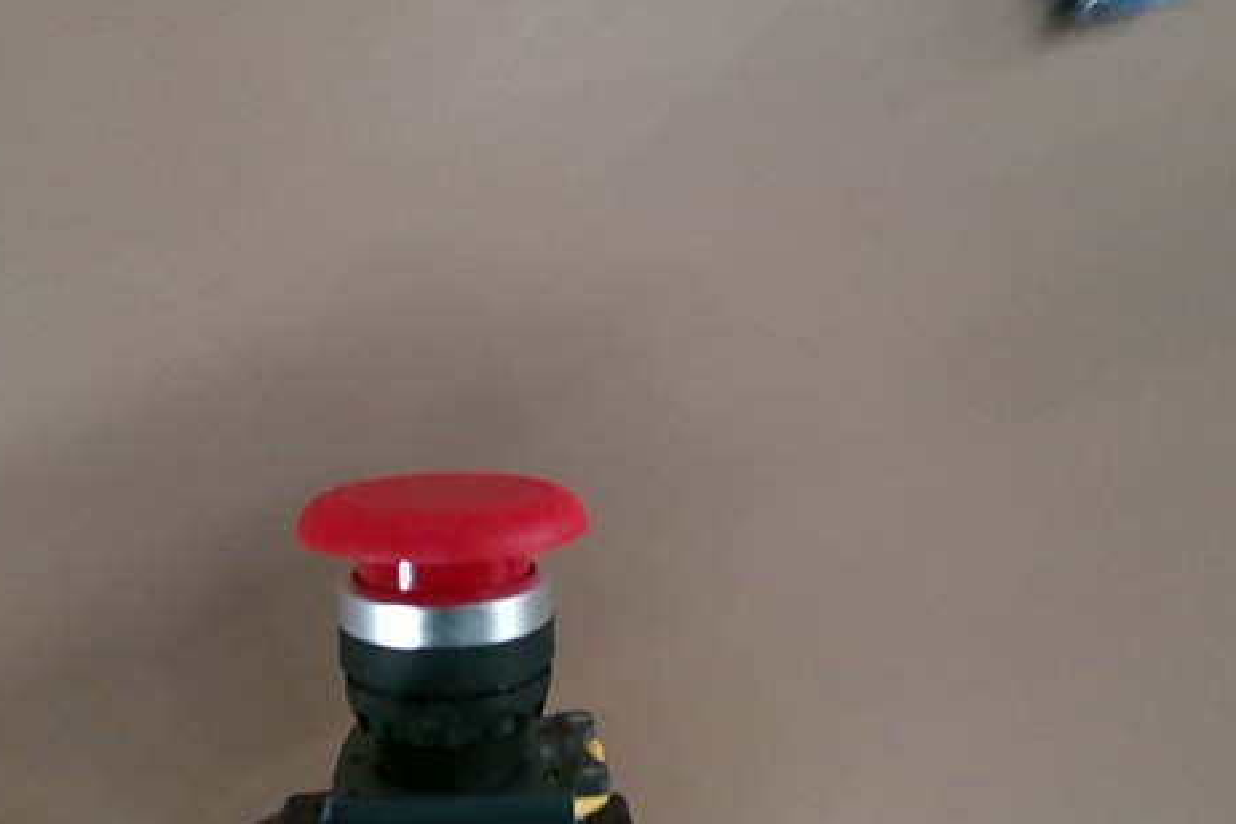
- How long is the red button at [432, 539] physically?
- 1.4 inches
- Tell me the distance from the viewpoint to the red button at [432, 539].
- 5.0 inches
